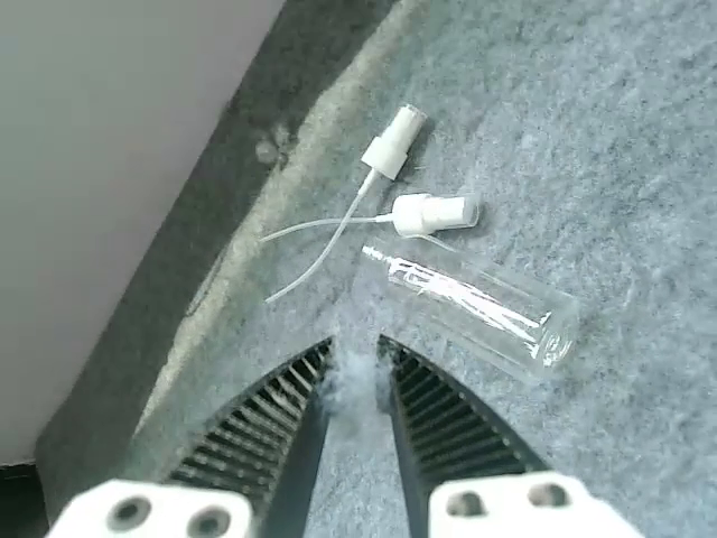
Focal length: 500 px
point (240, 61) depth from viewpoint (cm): 41.2
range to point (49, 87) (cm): 34.9
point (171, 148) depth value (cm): 42.7
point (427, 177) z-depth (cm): 28.7
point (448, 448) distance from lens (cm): 9.2
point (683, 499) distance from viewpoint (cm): 19.3
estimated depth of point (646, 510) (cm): 20.0
